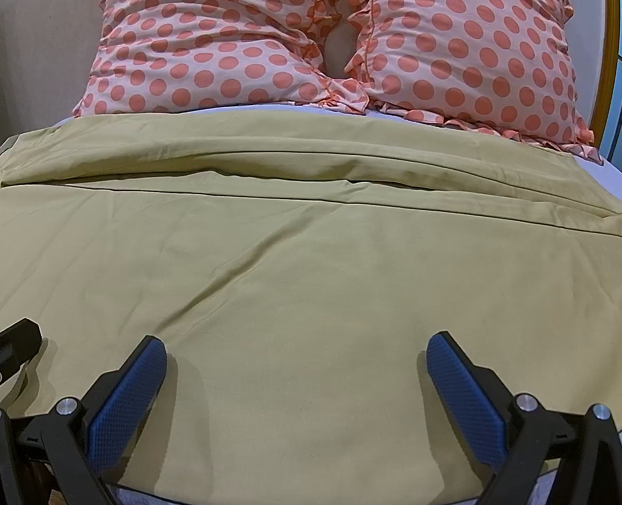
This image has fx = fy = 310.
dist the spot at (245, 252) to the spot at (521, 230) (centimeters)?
around 18.5 cm

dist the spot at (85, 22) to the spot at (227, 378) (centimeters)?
around 81.7 cm

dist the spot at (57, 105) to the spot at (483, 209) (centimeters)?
around 92.1 cm

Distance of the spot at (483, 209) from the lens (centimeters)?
around 19.9 cm

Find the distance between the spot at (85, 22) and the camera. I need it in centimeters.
around 42.5 cm

